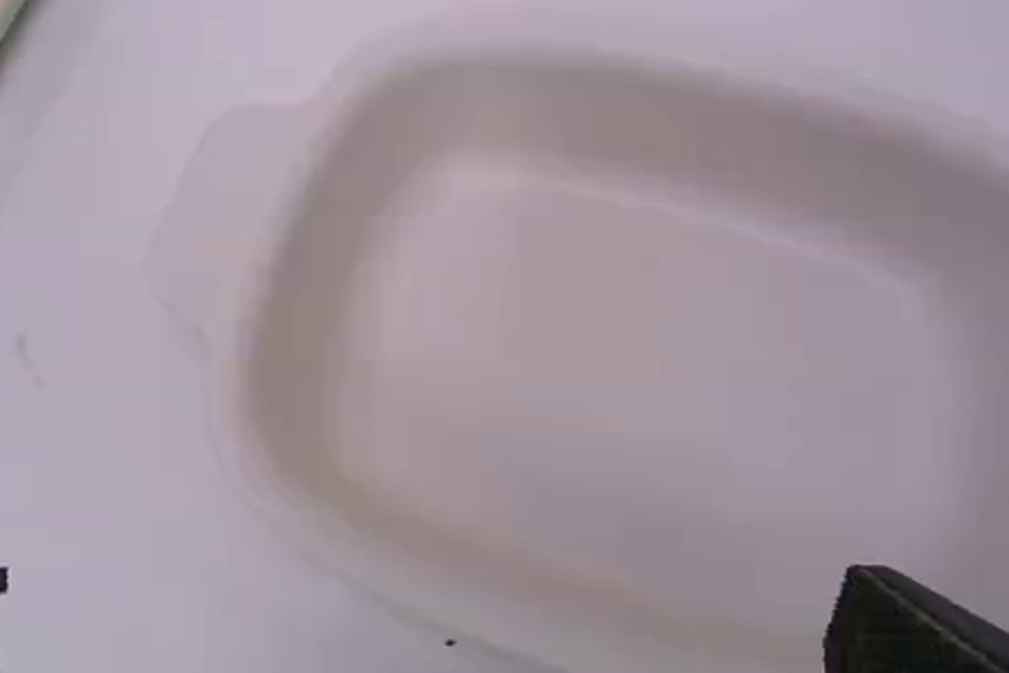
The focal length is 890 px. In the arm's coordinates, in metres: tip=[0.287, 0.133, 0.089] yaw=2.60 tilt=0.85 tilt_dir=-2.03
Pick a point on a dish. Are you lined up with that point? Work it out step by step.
Dish: pixel (654, 336)
Going straight down, the gripper lands at: (457, 642)
Gap right in the picture ≈ 0.052 m
Gap up in the picture ≈ 0.076 m
Picture right, in the arm's axes = (cos(yaw), sin(yaw)) = (cos(2.60), sin(2.60)) = (-0.857, 0.516)
Picture up, in the arm's axes = (-sin(yaw), cos(yaw)) = (-0.516, -0.857)
Move = gap right × picture right + gap up × picture up = 0.052 × (-0.857, 0.516) + 0.076 × (-0.516, -0.857) = (-0.084, -0.038) m
Goal = tip + move = (0.287, 0.133) + (-0.084, -0.038) = (0.203, 0.095) m
Distance to move = √((-0.084)² + (-0.038)²) = 0.092 m
Lined up (within 0.02 m)? 0.092 ≥ 0.02, so no
